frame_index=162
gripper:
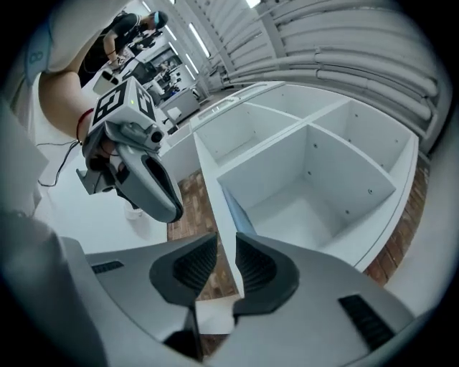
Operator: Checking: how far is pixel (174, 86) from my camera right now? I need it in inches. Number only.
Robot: 103
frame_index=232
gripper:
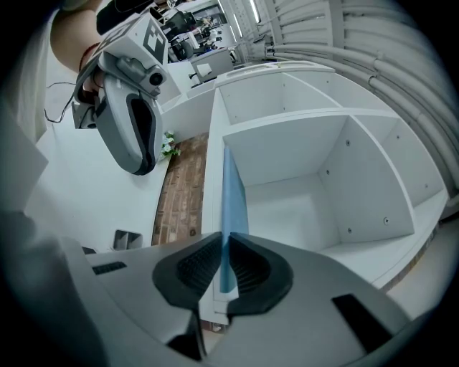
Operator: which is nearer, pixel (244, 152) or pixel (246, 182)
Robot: pixel (244, 152)
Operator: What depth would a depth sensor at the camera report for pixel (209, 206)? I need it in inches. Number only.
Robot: 6
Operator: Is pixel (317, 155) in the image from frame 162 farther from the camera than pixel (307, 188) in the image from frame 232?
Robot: No.
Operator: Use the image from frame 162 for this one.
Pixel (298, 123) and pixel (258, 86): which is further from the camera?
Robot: pixel (258, 86)
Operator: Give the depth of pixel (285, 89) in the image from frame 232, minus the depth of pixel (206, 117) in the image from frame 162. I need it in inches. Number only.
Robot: -6
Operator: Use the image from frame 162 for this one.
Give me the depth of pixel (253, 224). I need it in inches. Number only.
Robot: 16
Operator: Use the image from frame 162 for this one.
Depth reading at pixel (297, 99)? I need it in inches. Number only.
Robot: 19
